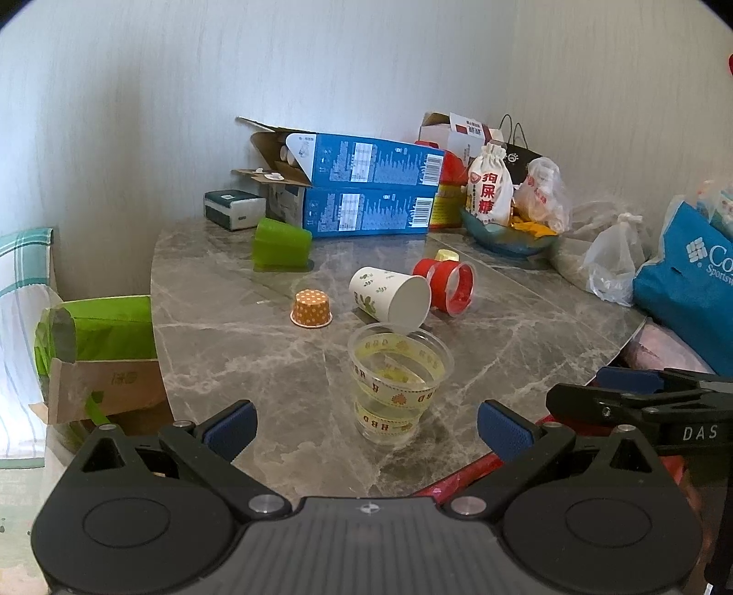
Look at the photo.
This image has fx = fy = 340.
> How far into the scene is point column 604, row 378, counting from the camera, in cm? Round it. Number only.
22
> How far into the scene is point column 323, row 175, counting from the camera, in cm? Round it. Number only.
57
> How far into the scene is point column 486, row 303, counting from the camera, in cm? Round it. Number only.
50
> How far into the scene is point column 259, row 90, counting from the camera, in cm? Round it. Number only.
64
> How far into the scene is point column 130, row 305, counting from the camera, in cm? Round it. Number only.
44
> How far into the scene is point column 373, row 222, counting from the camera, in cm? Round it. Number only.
69
